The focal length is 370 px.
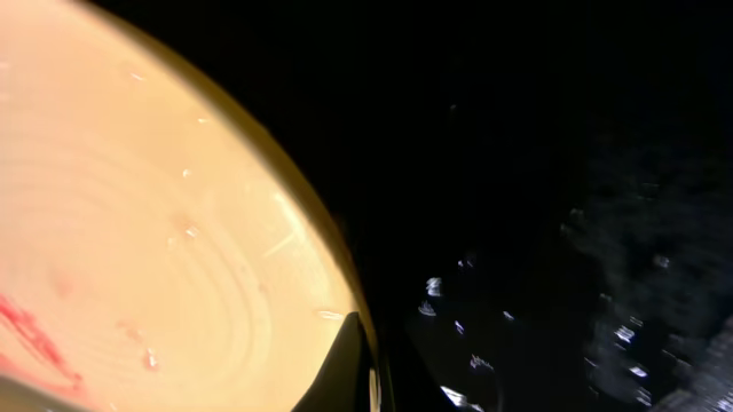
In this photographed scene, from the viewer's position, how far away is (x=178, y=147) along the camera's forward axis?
3.21 inches

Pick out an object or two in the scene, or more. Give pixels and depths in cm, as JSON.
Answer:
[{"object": "yellow plate", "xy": [150, 239], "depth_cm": 9.6}]

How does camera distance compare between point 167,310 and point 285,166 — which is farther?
point 167,310

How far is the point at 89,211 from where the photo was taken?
0.096 metres

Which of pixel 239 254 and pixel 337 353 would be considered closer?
pixel 337 353

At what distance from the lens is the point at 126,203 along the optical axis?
92mm

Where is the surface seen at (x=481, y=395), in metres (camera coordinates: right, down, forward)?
(0.035, 0.057, 0.110)

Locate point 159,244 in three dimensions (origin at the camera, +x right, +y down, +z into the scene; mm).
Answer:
(-53, 10, 96)

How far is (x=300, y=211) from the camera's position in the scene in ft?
0.274

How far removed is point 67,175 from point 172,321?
4.8 centimetres

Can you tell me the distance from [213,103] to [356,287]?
53mm

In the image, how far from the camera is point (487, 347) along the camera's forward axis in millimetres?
101

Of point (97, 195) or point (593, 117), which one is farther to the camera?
point (97, 195)

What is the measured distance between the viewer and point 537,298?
9.0 centimetres

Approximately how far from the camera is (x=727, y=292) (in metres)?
0.080

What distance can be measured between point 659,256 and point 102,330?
0.154 m

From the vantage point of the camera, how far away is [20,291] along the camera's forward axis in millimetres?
118

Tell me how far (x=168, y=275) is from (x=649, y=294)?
0.119 meters
